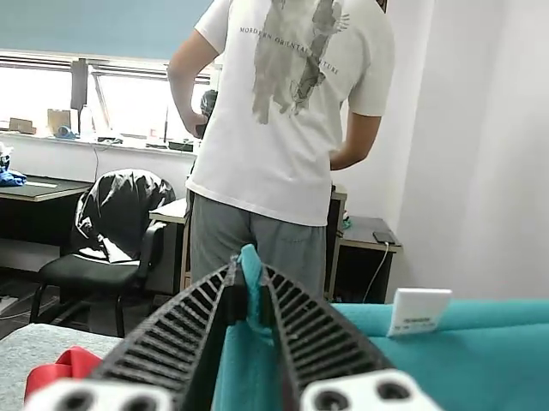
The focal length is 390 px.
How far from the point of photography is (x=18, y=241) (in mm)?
2145

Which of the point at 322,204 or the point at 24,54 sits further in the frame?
the point at 24,54

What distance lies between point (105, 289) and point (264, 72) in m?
1.28

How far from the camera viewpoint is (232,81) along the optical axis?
2.788 ft

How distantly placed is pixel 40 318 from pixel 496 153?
200.0 cm

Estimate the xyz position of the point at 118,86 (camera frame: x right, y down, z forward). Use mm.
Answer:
(-835, -662, 2235)

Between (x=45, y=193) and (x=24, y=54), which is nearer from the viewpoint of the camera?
(x=45, y=193)

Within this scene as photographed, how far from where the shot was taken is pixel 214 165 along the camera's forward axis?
897mm

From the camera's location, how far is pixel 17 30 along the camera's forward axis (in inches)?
88.35

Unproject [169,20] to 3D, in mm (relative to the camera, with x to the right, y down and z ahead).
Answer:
(-507, -964, 2075)

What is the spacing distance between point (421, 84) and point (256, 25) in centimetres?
119.9

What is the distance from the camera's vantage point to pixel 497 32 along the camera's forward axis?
1350 mm

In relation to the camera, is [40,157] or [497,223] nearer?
[497,223]

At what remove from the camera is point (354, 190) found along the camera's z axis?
7.017 ft

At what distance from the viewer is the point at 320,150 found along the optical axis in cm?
88.1

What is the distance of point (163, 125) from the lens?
224.9cm

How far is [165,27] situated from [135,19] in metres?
0.18

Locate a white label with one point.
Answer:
[418,309]
